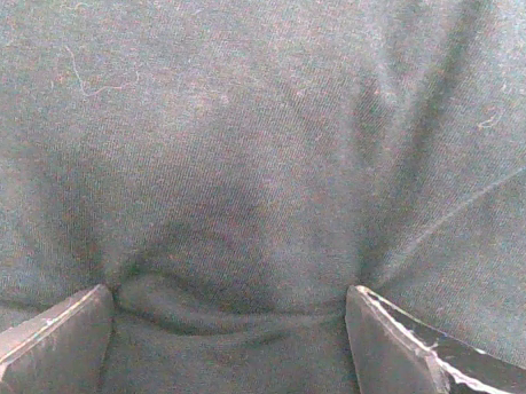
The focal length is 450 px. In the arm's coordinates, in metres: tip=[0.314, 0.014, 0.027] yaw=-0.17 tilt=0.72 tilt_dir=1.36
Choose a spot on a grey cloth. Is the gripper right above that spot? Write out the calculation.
Grey cloth: at (228, 136)
Where the gripper would land: (228, 299)
Error right in the picture ≈ 0.000 m
Error up in the picture ≈ 0.053 m
Picture right, in the arm's axes = (cos(yaw), sin(yaw)) = (cos(-0.17), sin(-0.17)) = (0.986, -0.169)
Picture up, in the arm's axes = (-sin(yaw), cos(yaw)) = (0.169, 0.986)
Move = error right · picture right + error up · picture up = 0.000 · (0.986, -0.169) + 0.053 · (0.169, 0.986) = (0.009, 0.052) m
New position = tip + move = (0.314, 0.014) + (0.009, 0.052) = (0.323, 0.066) m
Length of the move = √(0.009² + 0.052²) = 0.053 m
Lined up (within 0.02 m)? 0.053 ≥ 0.02, so no
